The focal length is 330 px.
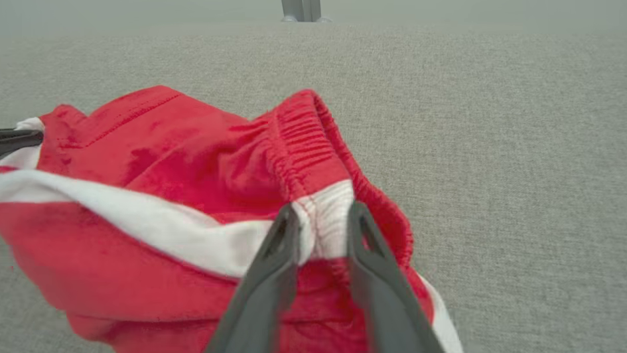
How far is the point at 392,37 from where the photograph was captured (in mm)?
300

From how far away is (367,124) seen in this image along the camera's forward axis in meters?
0.21

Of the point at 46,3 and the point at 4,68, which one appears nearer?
the point at 4,68

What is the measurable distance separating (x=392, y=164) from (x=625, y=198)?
119mm

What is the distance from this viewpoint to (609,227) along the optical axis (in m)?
0.15

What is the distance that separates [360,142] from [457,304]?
105 millimetres

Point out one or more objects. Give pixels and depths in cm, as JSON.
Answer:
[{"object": "garment", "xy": [170, 167], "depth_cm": 14.2}]

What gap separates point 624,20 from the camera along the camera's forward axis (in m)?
0.51

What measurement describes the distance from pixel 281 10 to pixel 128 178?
1.876 ft

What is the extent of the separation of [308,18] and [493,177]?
54.4cm

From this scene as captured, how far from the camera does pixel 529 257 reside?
5.86 inches

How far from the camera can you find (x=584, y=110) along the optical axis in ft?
0.69

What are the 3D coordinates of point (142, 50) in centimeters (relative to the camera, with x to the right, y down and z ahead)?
(-16.7, -12.4, 31.9)

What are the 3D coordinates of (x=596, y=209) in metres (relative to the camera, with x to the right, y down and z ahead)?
(0.142, 0.017, 0.162)

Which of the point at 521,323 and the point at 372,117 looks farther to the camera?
the point at 372,117

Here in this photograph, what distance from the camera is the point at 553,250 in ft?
0.49

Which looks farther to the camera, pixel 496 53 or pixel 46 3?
pixel 46 3

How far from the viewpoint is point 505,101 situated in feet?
0.73
